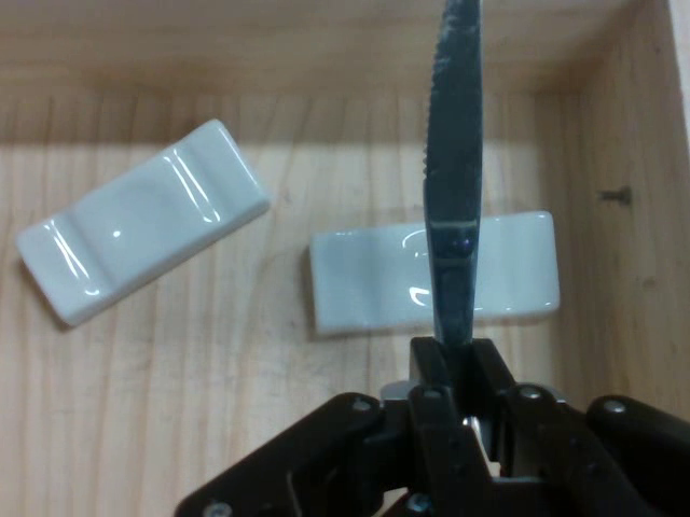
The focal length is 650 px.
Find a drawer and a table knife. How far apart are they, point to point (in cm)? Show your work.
Drawer: pixel (161, 409), depth ≈ 29.3 cm
Table knife: pixel (453, 162), depth ≈ 16.2 cm
Offset in the image plane ≈ 14.3 cm
Depth offset = 29.3 − 16.2 = 13.1 cm
Total distance = √(offset in the image plane² + depth offset²) = √(14.3² + 13.1²) = 19.4 cm
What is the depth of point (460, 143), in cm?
16.1
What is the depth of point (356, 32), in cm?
28.1
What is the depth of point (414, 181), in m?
0.32
